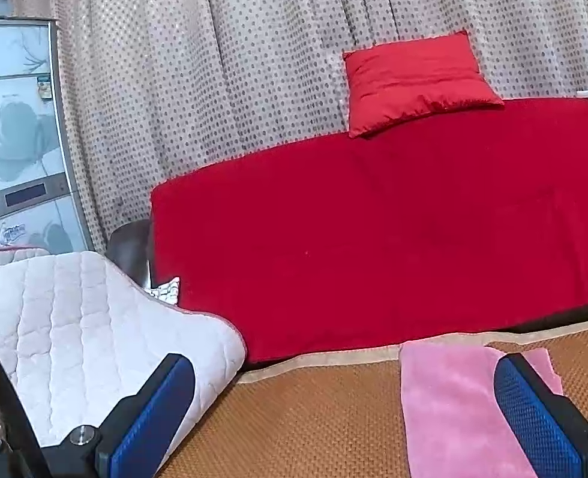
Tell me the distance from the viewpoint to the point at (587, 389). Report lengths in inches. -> 15.7
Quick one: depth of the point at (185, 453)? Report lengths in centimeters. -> 54.1
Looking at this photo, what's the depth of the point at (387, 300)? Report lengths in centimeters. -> 77.6
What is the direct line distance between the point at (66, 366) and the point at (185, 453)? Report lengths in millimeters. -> 326
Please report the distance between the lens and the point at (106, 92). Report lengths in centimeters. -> 122.4
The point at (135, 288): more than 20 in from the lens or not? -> yep
